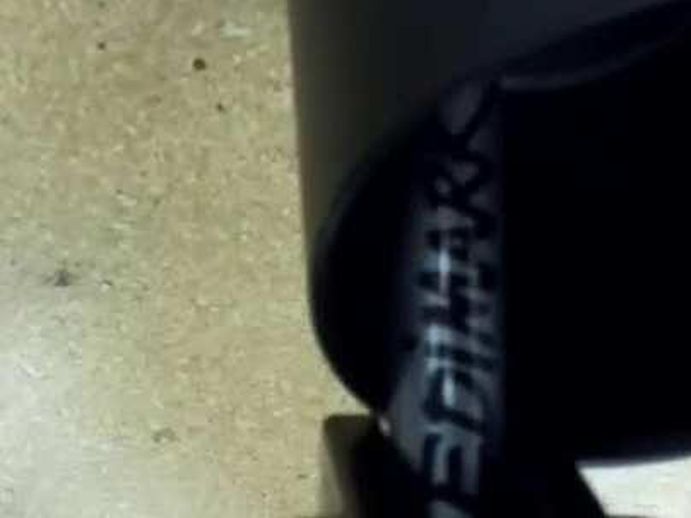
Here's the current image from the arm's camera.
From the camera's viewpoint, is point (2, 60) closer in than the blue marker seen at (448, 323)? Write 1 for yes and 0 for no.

0

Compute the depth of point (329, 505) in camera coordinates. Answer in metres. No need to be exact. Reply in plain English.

The z-distance from the camera to point (329, 505) is 0.16 metres.

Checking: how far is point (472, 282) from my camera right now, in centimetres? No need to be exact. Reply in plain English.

Relative to the camera, point (472, 282) sits at a depth of 16 centimetres.

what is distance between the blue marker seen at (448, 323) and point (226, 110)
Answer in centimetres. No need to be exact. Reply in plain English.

The straight-line distance between the blue marker seen at (448, 323) and point (226, 110) is 11 centimetres.

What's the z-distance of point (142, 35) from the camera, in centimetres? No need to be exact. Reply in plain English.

From the lens, point (142, 35) is about 24 centimetres away.

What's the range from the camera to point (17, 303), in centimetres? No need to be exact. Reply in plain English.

The camera sees point (17, 303) at a depth of 29 centimetres.

